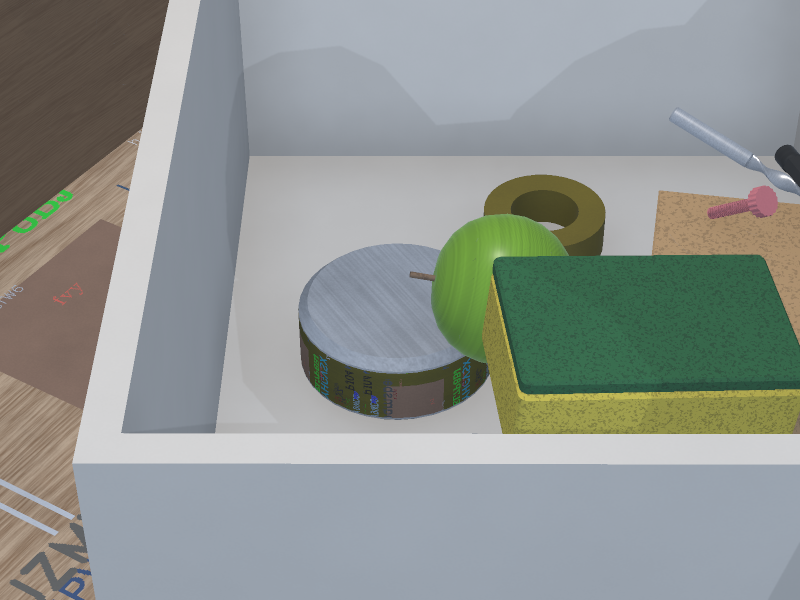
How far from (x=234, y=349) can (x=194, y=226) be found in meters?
0.12

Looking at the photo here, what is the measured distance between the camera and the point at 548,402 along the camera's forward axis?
575mm

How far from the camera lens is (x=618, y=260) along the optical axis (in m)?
0.62

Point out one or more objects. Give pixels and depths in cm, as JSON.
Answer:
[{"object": "can", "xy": [382, 337], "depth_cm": 74.3}, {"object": "sponge", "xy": [640, 345], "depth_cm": 58.6}]

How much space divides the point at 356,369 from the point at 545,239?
0.10 m

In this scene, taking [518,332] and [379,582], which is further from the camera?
[518,332]

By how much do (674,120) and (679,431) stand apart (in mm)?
175

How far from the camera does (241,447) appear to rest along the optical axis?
19.89 inches

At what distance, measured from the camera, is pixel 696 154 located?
2.962ft

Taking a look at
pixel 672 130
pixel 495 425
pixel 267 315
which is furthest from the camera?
pixel 672 130

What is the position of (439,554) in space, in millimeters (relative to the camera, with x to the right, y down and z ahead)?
(12, 75, 524)

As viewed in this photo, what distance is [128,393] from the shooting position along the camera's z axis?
0.52m

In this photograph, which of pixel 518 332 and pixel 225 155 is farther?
pixel 225 155

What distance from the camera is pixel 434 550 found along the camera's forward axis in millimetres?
523

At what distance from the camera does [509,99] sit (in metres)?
0.88

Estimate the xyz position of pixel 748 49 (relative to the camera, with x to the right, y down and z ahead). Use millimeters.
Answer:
(169, -122, 863)

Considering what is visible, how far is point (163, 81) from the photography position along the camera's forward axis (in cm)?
65.2

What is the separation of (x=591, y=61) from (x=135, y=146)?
238mm
